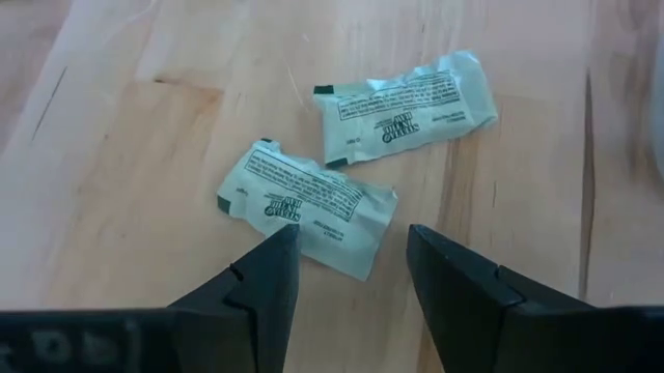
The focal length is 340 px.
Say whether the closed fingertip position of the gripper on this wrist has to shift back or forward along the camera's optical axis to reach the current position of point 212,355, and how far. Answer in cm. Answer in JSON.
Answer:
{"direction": "back", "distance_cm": 6.7}

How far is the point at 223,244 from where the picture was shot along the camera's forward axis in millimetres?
116

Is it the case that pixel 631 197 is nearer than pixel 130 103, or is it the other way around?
pixel 631 197

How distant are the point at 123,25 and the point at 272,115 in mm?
84

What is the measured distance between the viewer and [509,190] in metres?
0.109

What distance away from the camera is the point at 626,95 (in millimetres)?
112

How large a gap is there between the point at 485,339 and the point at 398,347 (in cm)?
3.9

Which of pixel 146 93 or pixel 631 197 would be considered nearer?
pixel 631 197

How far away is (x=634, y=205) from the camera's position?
0.339 feet

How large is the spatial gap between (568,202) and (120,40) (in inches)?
7.20

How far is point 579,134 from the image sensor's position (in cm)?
11.1

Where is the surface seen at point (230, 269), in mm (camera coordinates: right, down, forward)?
(-22, 18, 73)

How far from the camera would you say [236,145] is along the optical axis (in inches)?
4.93

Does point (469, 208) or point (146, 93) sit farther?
point (146, 93)

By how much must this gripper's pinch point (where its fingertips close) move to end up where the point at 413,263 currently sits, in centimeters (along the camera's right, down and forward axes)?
(1.5, 0.6, -0.5)

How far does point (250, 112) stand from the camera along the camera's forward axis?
0.421 feet

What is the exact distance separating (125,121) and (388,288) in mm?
119

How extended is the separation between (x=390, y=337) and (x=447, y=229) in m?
0.038

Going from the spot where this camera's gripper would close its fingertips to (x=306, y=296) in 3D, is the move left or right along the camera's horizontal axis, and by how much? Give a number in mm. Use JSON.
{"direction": "left", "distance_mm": 18}

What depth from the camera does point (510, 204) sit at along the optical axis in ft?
0.354

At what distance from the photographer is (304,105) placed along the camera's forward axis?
0.126m

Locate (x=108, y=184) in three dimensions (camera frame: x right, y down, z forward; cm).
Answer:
(-8.4, 0.0, 12.8)

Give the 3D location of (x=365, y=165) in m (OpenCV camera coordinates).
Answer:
(0.012, -0.007, 0.118)

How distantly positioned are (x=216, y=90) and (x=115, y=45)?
0.180 ft

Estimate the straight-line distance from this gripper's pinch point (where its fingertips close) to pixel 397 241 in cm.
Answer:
1.1
